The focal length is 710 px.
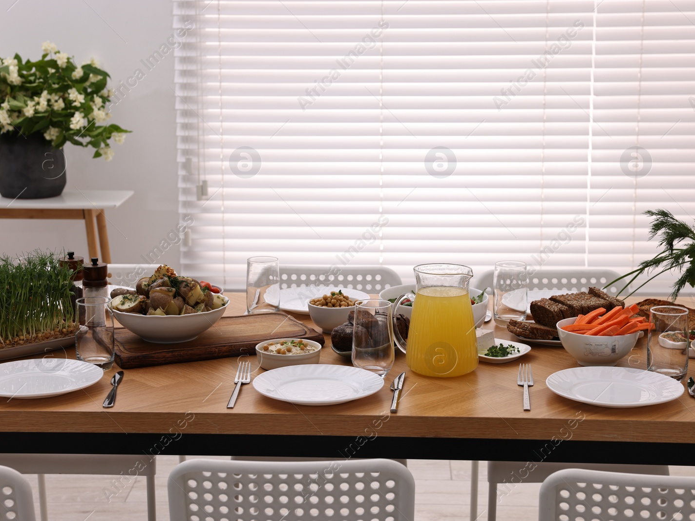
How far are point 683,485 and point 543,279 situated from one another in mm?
1844

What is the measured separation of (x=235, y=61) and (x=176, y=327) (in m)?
1.78

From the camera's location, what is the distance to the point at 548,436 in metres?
1.11

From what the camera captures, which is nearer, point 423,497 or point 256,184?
point 423,497

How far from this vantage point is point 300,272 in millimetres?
2146

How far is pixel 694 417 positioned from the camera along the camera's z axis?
112cm

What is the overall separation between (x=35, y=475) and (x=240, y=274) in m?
1.09

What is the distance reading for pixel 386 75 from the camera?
2886 millimetres

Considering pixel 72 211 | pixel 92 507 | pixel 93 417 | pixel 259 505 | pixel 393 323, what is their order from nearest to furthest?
1. pixel 259 505
2. pixel 93 417
3. pixel 393 323
4. pixel 92 507
5. pixel 72 211

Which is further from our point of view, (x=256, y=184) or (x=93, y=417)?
(x=256, y=184)

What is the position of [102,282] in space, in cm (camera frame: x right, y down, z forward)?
(-51, 5, 149)

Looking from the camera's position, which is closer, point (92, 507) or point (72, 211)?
point (92, 507)

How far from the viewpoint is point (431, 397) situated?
3.95 ft

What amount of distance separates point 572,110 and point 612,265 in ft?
2.19

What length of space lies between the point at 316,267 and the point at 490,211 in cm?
111

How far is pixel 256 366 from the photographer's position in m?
1.37

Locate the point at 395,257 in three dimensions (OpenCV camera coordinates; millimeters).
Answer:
(204, -12, 3003)

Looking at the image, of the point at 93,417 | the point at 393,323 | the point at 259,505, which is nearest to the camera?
the point at 259,505

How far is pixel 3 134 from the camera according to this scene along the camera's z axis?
2.50m

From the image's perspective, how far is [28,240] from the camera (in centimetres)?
301

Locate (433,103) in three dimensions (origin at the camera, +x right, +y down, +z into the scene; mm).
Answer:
(349, -638, 2893)

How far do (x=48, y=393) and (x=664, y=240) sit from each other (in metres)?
1.26

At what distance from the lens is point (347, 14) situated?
285 centimetres
